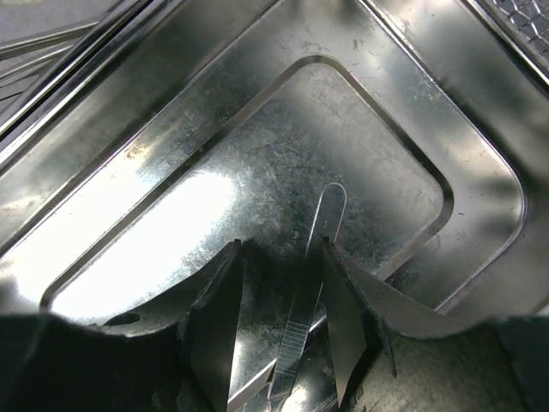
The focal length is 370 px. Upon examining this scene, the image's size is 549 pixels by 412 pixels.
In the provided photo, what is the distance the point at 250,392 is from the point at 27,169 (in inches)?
4.99

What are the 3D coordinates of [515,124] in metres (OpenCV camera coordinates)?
(0.093, -0.031, 0.138)

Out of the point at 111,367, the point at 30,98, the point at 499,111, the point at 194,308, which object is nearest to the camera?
the point at 111,367

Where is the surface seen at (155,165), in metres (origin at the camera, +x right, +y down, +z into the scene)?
(-0.052, -0.018, 0.164)

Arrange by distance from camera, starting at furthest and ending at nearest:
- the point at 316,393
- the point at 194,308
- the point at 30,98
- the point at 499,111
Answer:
the point at 316,393 > the point at 499,111 > the point at 30,98 > the point at 194,308

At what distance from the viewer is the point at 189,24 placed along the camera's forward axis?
0.444 feet

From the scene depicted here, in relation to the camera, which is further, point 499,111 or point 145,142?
point 145,142

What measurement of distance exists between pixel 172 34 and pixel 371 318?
11.6 centimetres

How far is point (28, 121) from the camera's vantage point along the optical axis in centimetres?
12.2

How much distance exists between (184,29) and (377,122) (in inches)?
3.38

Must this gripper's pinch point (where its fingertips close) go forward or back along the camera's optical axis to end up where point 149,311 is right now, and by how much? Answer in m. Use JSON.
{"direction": "back", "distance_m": 0.069}

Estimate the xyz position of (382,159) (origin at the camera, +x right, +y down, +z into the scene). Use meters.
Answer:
(0.047, -0.020, 0.159)

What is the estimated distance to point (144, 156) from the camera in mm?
165

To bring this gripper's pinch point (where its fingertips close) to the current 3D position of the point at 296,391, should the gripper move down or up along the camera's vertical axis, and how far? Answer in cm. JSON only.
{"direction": "down", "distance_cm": 6.5}

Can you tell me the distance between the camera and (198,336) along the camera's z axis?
0.227 feet

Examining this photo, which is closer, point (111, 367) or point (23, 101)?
point (111, 367)

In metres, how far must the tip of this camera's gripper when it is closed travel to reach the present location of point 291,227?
0.015

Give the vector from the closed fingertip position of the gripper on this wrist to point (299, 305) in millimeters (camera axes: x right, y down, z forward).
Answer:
(8, 26, 12)

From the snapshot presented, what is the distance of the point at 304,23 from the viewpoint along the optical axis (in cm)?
16.1

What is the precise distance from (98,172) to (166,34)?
0.070 meters

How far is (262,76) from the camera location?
0.533 feet

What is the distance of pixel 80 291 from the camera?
0.549 ft

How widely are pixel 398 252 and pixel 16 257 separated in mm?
170

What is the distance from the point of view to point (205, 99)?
0.164m

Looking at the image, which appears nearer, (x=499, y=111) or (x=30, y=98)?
(x=30, y=98)

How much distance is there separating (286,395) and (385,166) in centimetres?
10.9

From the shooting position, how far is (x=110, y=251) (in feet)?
0.544
